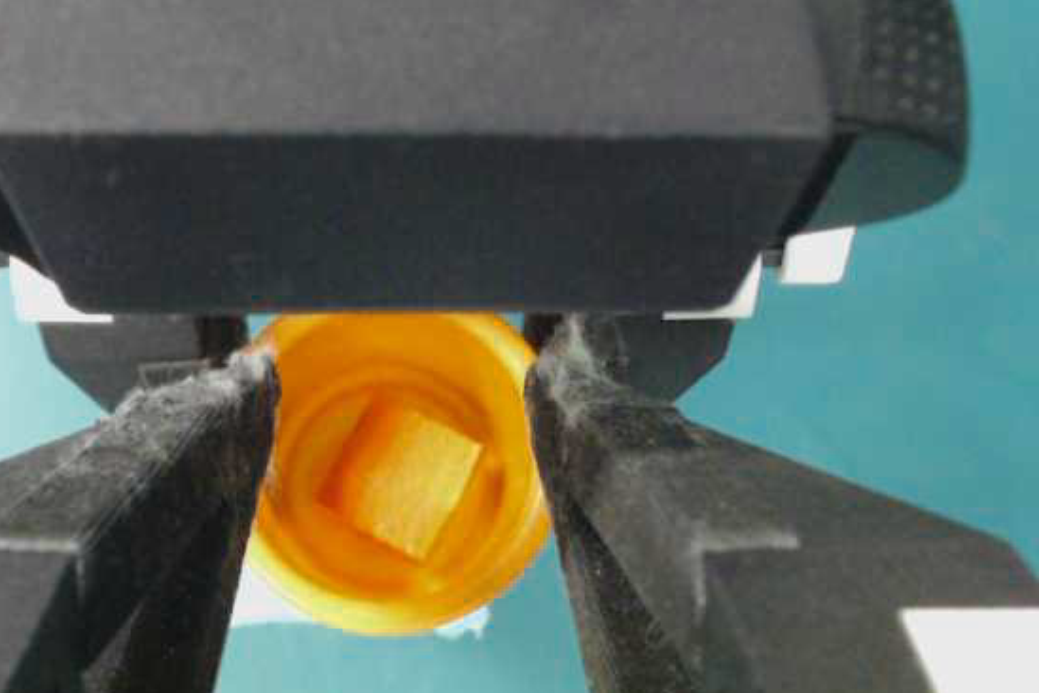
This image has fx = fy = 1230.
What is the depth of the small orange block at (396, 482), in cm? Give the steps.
Actual size ≈ 2.3 cm
Opposite edges: (371, 534), (428, 419)
Size in the image = √((428 - 371)² + (534 - 419)²) = 128 px
Depth = focal length · actual size / size in the image = 1230 · 2.3 / 128 = 22.1 cm
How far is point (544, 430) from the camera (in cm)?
14.9
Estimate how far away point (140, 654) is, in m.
0.120
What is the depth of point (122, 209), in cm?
7.2
